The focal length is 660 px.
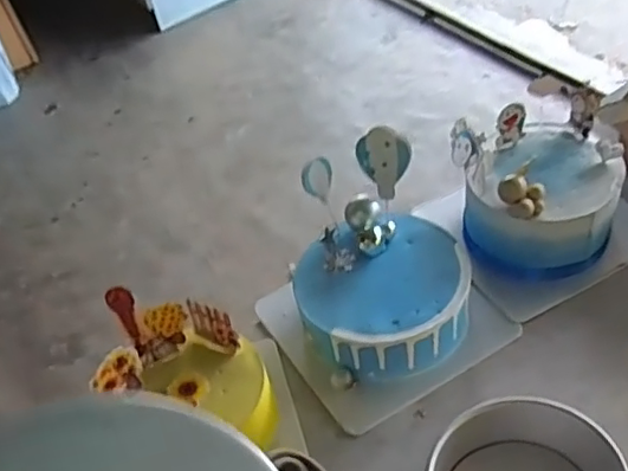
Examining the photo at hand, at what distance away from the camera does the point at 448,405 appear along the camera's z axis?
76.9cm

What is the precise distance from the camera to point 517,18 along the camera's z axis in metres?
2.752

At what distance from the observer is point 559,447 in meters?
0.630

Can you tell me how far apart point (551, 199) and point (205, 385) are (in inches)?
19.23

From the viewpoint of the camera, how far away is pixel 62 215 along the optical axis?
7.784 ft

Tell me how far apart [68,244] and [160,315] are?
5.372ft

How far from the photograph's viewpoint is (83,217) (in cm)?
234.8

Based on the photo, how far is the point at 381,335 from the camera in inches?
29.91

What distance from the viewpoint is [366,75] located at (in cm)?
272.4

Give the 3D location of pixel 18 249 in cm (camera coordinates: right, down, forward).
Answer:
(-96.8, 7.2, 228.4)

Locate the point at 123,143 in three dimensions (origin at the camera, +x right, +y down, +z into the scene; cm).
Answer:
(-68.0, -29.5, 256.0)

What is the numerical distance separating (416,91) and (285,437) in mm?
2013

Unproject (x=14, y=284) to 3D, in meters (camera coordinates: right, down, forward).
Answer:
(-0.934, 0.178, 2.153)

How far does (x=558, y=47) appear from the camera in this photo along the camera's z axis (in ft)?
8.635

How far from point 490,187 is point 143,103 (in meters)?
2.067

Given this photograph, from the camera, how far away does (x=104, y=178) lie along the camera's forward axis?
96.75 inches

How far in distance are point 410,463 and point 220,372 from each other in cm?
24.6
